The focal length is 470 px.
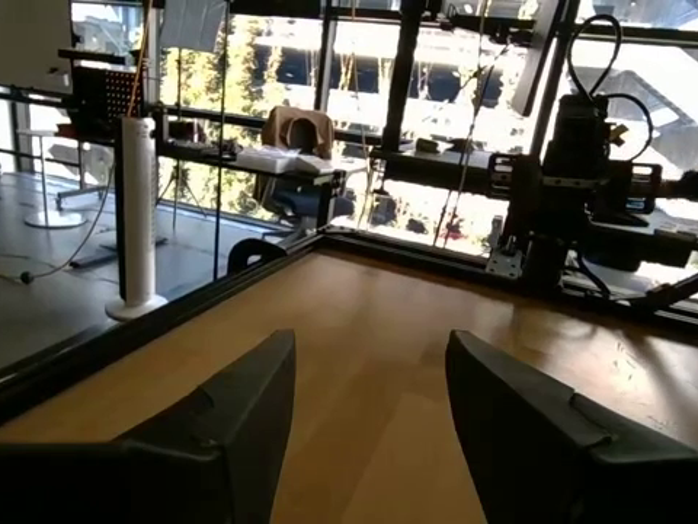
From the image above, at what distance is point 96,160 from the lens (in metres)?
3.879

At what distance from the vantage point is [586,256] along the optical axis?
0.676 meters

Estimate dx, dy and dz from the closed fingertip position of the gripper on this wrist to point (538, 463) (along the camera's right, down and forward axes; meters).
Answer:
(0.021, 0.009, -0.041)

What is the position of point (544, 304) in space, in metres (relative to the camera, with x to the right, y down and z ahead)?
(0.284, 0.062, 0.692)

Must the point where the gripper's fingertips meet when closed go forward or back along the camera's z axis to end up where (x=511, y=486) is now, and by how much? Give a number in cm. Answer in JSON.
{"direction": "back", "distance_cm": 3.3}

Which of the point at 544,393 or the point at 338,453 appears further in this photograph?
the point at 338,453

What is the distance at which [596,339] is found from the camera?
1.969 feet

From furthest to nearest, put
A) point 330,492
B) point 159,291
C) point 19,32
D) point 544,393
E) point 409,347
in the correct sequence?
point 19,32, point 159,291, point 409,347, point 330,492, point 544,393

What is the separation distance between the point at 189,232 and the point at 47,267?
112.7cm

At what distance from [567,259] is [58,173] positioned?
174.30 inches

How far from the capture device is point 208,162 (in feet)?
7.352

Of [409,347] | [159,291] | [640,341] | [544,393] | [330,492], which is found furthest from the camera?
[159,291]

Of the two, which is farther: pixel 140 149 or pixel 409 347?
pixel 140 149

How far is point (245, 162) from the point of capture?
85.43 inches

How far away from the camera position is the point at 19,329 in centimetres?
200.4

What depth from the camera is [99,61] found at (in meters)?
2.307

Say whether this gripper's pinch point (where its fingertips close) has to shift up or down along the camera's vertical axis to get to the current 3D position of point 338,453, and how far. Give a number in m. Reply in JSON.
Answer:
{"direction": "down", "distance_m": 0.119}

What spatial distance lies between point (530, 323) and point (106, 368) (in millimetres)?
499

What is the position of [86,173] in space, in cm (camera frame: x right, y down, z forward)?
(-225.5, -75.6, 394.2)

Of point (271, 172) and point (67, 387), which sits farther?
point (271, 172)

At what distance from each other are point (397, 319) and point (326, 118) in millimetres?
3141

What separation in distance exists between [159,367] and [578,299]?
59.3 centimetres

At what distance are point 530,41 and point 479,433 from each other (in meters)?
1.359

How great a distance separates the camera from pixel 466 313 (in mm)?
620

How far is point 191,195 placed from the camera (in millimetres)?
3831

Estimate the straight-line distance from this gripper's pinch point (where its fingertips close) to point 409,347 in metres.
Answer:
0.410

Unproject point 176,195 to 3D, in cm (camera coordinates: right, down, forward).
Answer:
(-143.6, -55.0, 386.2)
